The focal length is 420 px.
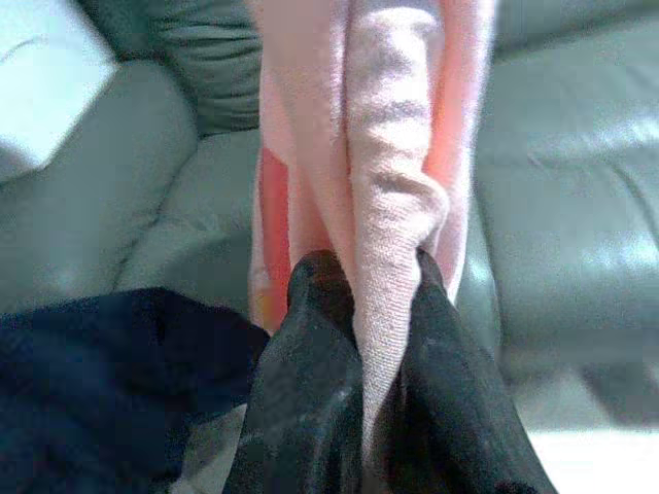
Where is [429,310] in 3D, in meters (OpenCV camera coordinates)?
(0.014, 0.010, 0.062)

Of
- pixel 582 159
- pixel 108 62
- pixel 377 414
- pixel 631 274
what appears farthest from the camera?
pixel 108 62

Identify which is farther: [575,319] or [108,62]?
[108,62]

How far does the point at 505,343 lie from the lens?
0.468 metres

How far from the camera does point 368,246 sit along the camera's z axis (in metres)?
0.061

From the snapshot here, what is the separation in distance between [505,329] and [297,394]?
1.498 feet

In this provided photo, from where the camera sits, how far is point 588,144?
540 millimetres

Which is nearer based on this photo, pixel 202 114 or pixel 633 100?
pixel 633 100

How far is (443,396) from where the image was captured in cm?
5.3

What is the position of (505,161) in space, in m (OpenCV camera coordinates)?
(0.235, -0.115, 0.570)

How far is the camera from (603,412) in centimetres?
68.5

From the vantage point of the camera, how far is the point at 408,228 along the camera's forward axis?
0.203 ft

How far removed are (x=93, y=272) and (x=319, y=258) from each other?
616 mm

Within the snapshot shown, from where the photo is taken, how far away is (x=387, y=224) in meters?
0.061

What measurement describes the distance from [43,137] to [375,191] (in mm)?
756

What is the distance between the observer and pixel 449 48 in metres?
0.072

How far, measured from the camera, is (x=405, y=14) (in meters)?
0.062

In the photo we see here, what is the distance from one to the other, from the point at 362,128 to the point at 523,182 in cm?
53.4

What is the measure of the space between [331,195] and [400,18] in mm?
28

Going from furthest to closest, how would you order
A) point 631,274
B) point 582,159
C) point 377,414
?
point 582,159 → point 631,274 → point 377,414

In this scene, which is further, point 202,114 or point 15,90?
point 202,114

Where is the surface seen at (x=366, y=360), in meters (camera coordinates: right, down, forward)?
(0.005, 0.017, 0.060)

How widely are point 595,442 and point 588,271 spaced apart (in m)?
0.396
